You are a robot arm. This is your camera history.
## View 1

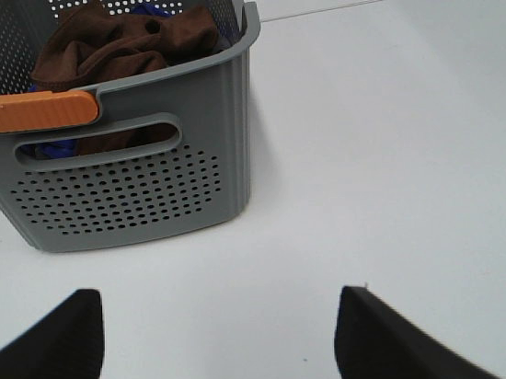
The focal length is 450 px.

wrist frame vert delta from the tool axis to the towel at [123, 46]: 2 in up
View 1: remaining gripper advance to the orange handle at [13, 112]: 8 in
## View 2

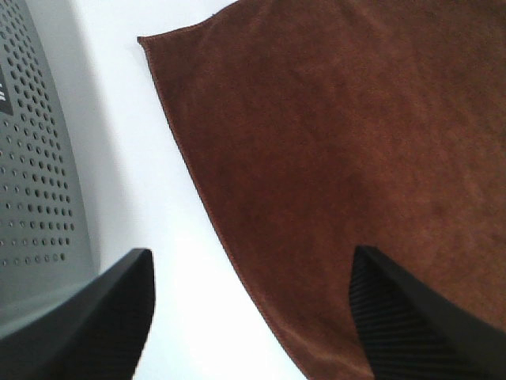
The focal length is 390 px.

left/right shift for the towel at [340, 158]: 3 in right
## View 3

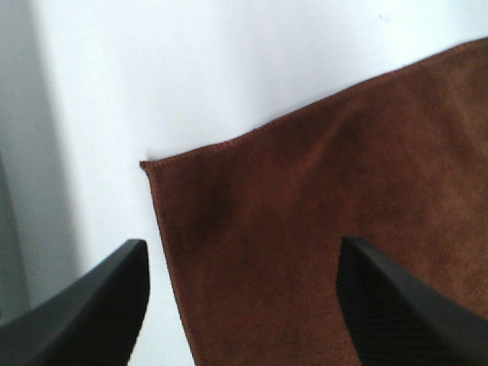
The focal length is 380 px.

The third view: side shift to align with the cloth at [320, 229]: 2 in right
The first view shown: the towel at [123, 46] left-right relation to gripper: left
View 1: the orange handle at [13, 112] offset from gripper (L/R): 5 in left
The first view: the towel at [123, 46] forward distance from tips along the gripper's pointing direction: 14 in
